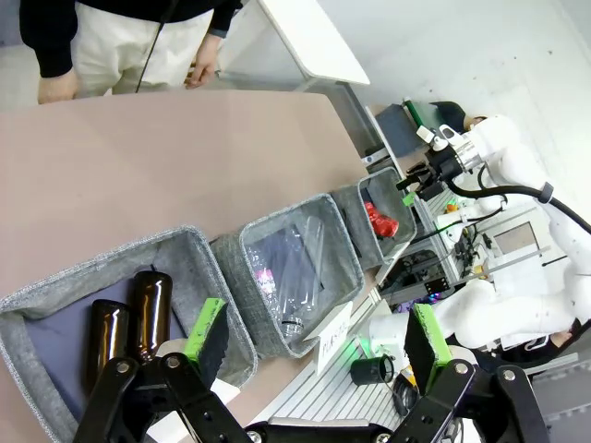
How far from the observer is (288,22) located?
111.6 centimetres

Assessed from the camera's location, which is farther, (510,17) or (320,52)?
(510,17)

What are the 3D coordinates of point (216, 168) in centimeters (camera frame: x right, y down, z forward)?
(-15.3, -11.3, 63.1)

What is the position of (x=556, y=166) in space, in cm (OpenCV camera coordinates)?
(266.9, -61.2, 264.8)

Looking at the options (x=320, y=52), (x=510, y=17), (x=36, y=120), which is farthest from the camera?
(x=510, y=17)

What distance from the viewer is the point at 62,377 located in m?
0.314

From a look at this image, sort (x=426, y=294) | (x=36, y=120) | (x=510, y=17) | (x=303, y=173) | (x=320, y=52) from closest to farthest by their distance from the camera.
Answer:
(x=36, y=120), (x=303, y=173), (x=320, y=52), (x=426, y=294), (x=510, y=17)

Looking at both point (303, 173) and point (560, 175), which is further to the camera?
point (560, 175)

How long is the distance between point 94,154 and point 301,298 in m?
0.467

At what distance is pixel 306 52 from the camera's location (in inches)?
43.89

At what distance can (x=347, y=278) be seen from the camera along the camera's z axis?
0.701 meters

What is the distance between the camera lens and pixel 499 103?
278.2 cm

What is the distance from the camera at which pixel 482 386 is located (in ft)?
0.294

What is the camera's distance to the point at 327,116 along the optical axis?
103.9 centimetres

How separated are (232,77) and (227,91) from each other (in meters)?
1.657

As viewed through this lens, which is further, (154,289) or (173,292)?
(173,292)

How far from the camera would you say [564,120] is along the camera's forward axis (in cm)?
245.3

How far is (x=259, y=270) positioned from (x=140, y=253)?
25.0cm

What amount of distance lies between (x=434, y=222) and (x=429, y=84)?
1941 millimetres

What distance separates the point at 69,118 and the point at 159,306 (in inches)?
13.35

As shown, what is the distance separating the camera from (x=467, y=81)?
2.867 metres

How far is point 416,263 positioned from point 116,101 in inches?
96.50

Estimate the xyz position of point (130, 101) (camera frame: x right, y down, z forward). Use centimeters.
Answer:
(-30.1, -22.8, 53.4)
